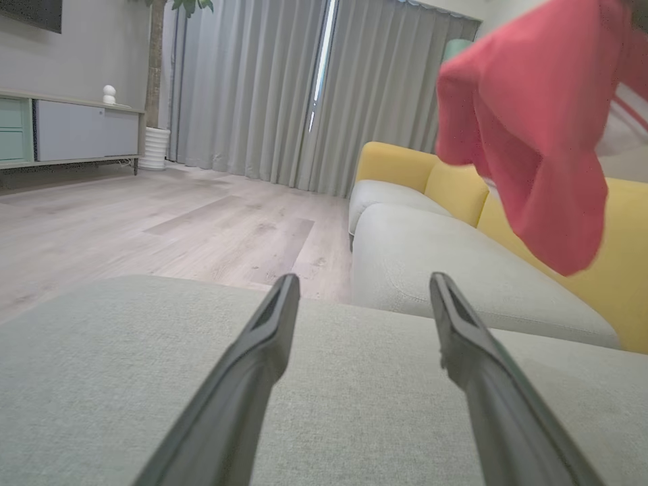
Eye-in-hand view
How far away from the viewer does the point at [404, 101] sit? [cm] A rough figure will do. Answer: around 341 centimetres
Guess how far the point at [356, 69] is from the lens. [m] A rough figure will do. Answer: around 3.37 metres
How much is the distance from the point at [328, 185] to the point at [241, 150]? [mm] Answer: around 981 millimetres
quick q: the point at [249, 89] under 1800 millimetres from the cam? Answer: no
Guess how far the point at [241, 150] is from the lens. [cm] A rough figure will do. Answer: around 364 centimetres
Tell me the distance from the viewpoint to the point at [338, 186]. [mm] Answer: around 3671 millimetres
